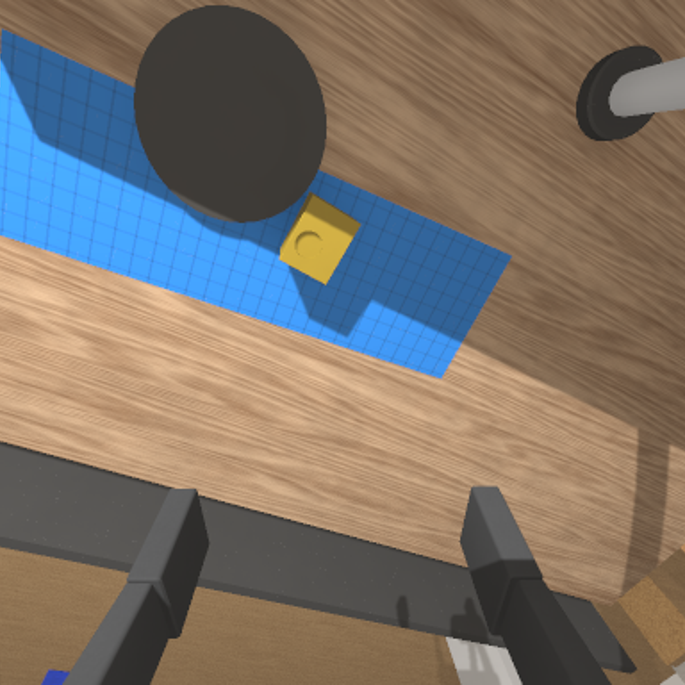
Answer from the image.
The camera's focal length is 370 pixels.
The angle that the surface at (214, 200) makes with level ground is 19°.
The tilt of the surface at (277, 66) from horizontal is 21°.
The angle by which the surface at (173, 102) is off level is 21°.
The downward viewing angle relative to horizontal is 64°.
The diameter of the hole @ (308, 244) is 1.2 inches.
